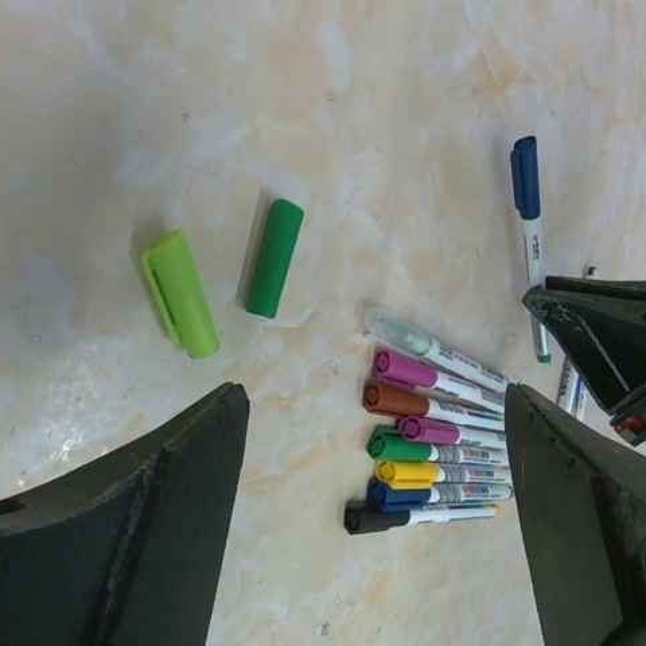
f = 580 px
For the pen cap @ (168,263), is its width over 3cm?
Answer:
No
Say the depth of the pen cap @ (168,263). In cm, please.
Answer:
17.6cm
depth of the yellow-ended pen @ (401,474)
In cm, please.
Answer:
28.0cm
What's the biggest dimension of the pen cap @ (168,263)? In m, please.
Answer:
0.040m
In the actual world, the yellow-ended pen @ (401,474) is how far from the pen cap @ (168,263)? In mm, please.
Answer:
158mm
